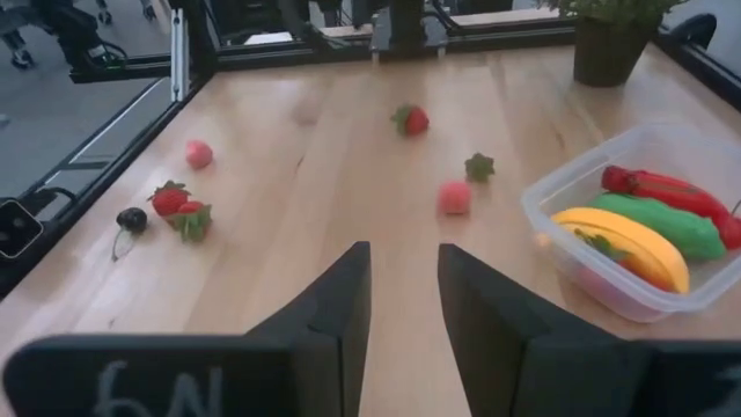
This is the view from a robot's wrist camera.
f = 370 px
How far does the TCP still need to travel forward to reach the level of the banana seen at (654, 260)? About 12.2 cm.
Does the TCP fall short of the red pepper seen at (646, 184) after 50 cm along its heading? No.
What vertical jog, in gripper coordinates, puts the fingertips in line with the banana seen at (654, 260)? Down 6.3 cm.
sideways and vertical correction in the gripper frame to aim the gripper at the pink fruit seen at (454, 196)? Right 6.6 cm, then down 5.1 cm.
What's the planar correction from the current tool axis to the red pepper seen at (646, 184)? Right 21.3 cm, then down 3.1 cm.
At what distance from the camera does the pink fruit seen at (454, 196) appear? About 33.1 cm.
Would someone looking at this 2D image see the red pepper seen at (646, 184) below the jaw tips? No.
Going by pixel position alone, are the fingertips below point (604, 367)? No.
